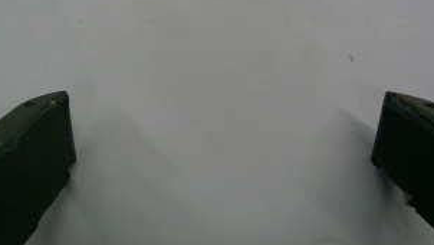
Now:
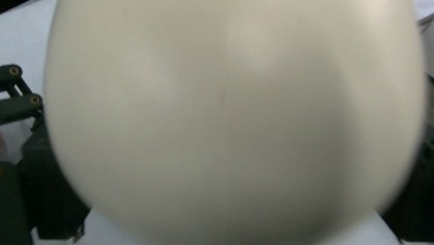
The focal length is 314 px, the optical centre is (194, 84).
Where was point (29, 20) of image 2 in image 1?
out of view
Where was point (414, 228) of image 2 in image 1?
moved
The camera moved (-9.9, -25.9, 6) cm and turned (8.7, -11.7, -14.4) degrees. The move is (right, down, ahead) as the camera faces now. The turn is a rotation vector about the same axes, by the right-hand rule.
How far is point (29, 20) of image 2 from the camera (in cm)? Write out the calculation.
In image 1: out of view, so can't triangulate
Depth by eye ≈ 31.3 cm
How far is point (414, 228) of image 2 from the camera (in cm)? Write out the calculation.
In image 1: it moved, so can't triangulate
Depth by eye ≈ 7.0 cm
